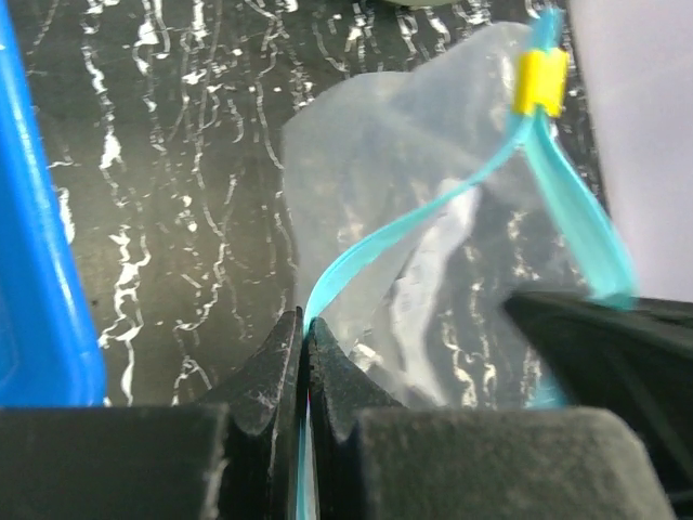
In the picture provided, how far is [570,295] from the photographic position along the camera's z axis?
0.18 metres

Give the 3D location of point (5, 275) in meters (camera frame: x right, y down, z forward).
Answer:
(-0.214, 0.010, 0.277)

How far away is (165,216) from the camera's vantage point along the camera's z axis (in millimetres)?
362

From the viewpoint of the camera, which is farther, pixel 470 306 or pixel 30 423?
pixel 470 306

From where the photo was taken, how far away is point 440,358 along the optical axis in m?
0.51

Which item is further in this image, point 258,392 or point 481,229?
point 481,229

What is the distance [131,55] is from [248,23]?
0.395 feet

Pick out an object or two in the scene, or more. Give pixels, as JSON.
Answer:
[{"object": "zipper", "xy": [402, 233]}]

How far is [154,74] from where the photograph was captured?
1.229 feet

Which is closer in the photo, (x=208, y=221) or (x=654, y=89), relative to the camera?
(x=208, y=221)

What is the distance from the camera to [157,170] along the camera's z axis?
0.36 metres

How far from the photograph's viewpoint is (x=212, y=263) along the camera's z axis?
14.92 inches

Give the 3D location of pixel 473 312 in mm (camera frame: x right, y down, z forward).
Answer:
(144, 60, 544)

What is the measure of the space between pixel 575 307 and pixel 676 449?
53mm

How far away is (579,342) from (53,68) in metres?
0.38

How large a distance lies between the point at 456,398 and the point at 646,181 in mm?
498

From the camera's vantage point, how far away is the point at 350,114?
1.597 feet

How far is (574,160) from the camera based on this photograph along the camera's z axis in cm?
71.8
